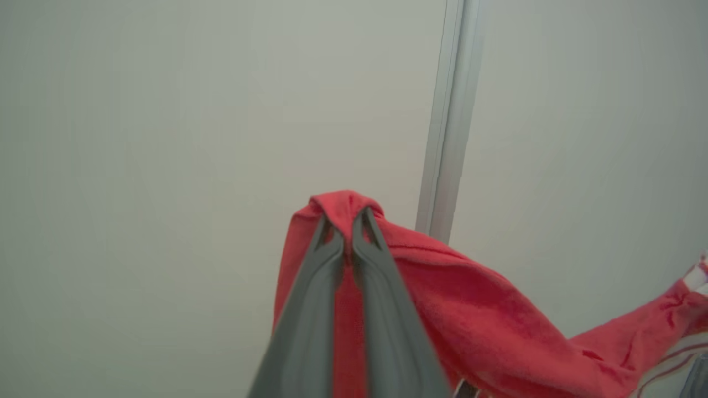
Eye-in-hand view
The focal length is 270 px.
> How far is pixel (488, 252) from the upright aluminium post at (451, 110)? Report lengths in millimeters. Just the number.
246
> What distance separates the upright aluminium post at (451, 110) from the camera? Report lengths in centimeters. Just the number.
40.2
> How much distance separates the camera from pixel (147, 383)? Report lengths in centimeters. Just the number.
36.5
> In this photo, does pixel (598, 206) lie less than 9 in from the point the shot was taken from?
no
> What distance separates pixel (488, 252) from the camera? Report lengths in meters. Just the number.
0.458
